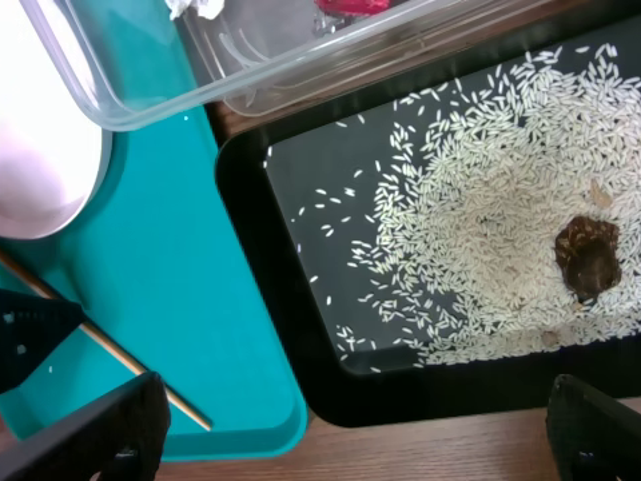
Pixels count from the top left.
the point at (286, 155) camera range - 263 millimetres
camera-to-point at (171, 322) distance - 337 millimetres
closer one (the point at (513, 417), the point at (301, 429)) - The point at (513, 417)
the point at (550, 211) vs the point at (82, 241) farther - The point at (82, 241)
